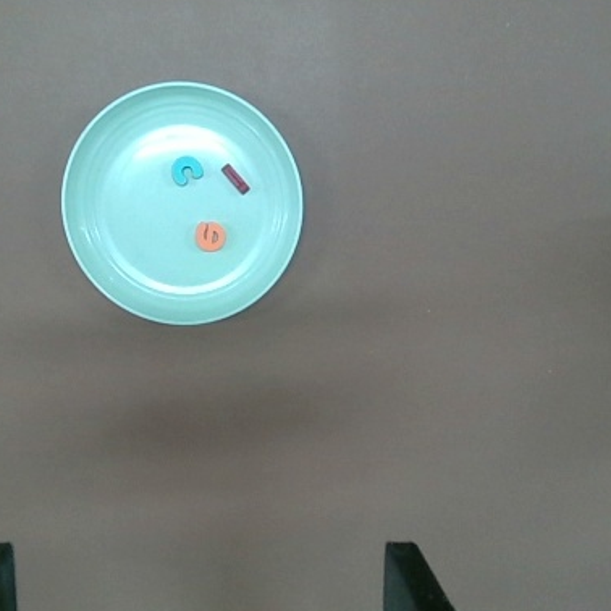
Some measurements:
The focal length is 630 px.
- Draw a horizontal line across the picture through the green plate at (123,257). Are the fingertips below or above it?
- Below.
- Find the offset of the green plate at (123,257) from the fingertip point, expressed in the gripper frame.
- Left 9.1 cm; up 8.2 cm; forward 38.1 cm.
